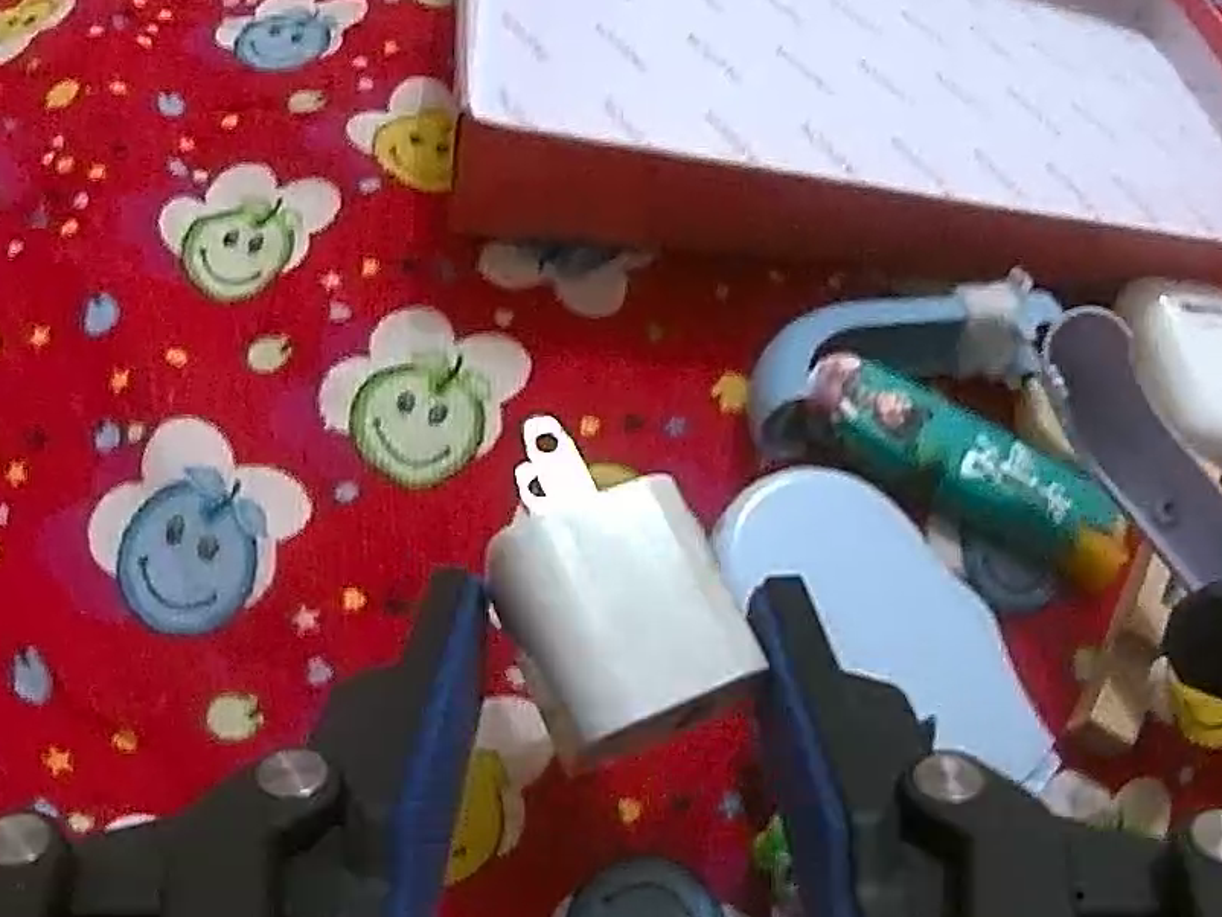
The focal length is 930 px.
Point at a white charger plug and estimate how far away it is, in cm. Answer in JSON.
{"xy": [610, 593], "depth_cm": 10.7}
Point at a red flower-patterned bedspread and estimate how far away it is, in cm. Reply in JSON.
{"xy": [143, 386], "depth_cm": 16.4}
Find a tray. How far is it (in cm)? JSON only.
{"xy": [719, 43], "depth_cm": 25.9}
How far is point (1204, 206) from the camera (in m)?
0.262
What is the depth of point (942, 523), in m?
0.180
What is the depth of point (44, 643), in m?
0.132
